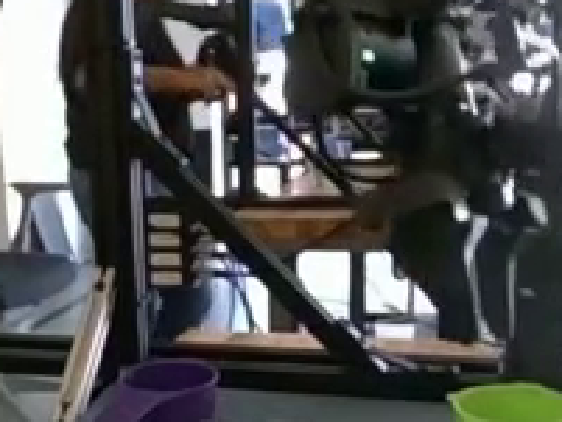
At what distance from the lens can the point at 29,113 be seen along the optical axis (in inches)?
152.67

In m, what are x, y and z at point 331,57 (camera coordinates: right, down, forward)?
(0.028, -0.090, 0.562)

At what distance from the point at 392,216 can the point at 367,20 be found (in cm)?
12.2

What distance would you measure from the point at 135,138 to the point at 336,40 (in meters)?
0.34

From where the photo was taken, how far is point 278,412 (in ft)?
2.53

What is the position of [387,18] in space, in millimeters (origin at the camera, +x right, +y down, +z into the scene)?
(64, -119, 596)

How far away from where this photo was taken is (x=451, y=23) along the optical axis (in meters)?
0.62

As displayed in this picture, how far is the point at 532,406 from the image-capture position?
2.154 ft

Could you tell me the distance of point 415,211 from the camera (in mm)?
579

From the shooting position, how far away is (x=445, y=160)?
618 millimetres

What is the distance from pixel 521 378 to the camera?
2.506ft

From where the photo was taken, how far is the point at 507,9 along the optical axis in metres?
0.69

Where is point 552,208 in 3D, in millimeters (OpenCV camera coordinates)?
(204, 0, 724)

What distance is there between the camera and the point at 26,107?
3.88m

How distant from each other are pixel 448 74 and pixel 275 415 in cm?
31.9
